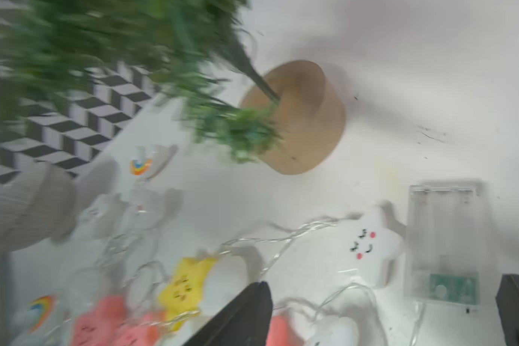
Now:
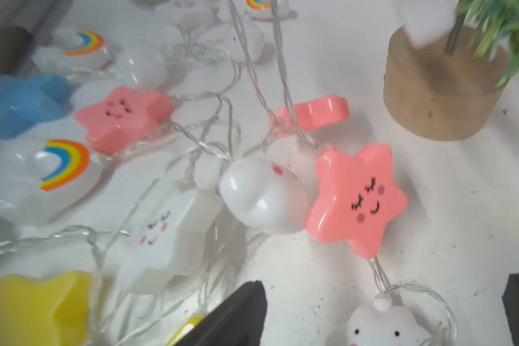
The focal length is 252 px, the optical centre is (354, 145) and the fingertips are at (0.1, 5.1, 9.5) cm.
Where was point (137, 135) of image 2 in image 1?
[109, 340]
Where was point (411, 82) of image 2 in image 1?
[270, 149]
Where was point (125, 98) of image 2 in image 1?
[85, 323]
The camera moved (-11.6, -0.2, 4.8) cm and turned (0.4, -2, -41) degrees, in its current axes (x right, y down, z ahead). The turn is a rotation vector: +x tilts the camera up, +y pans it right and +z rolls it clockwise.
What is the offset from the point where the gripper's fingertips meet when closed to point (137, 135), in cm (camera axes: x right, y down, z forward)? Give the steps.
In image 1: (109, 340)
Lens distortion: small, but non-square pixels can throw off triangulation
Estimated depth ≈ 20.0 cm
Right of the camera ≈ -17.4 cm
Down from the camera ≈ -0.7 cm
Offset = (right, down, depth) − fingertips = (-17.4, -0.7, 20.0) − (0.1, 5.1, 9.5) = (-17.5, -5.8, 10.5) cm
If I closed now, would that point be between the fingertips? no
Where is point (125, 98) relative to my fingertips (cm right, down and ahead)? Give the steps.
In image 1: (85, 323)
Lens distortion: small, but non-square pixels can throw off triangulation
Estimated depth ≈ 21.0 cm
Right of the camera ≈ -19.2 cm
Down from the camera ≈ -3.6 cm
Offset = (right, down, depth) − fingertips = (-19.2, -3.6, 21.0) − (0.1, 5.1, 9.5) = (-19.3, -8.7, 11.5) cm
If I closed now, would that point be between the fingertips? no
